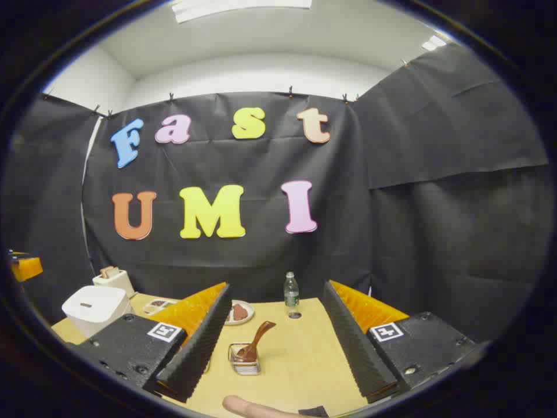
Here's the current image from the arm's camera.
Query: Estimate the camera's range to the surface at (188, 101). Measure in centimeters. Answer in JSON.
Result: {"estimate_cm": 91.5}
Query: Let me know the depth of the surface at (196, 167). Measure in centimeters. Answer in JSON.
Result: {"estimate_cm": 92.6}
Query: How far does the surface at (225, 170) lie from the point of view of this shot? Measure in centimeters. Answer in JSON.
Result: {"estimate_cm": 95.1}
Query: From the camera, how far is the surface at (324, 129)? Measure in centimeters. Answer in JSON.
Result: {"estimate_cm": 103.0}
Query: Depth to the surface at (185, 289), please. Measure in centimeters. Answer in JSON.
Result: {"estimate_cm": 84.4}
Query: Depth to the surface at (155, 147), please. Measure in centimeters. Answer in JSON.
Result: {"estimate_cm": 86.6}
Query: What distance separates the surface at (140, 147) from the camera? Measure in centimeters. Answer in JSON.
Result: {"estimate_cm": 82.2}
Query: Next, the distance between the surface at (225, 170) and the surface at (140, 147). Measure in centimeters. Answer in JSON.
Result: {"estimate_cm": 58.8}
